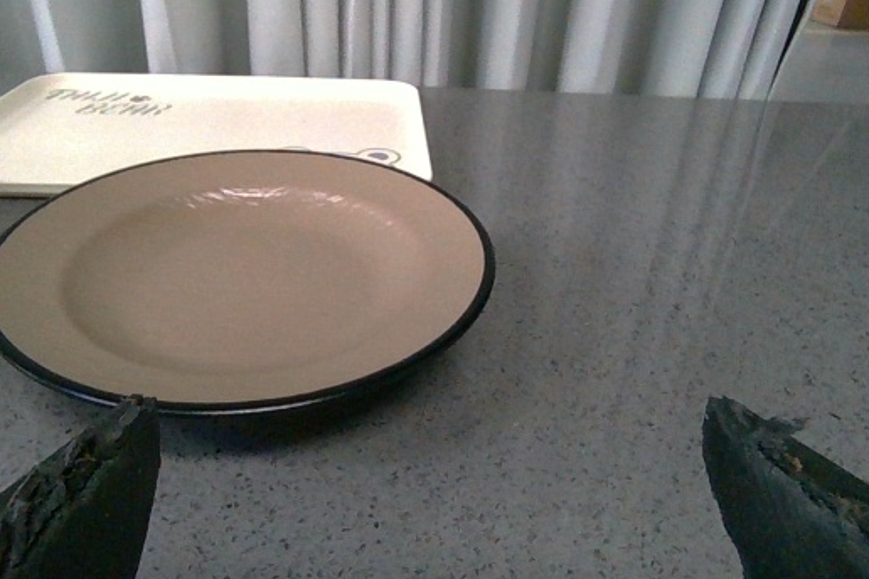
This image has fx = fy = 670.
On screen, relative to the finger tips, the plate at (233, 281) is higher.
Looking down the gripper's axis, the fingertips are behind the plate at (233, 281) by 213 mm.
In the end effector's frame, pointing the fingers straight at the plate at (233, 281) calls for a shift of 74 mm left and 107 mm down.
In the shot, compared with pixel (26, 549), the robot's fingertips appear higher.
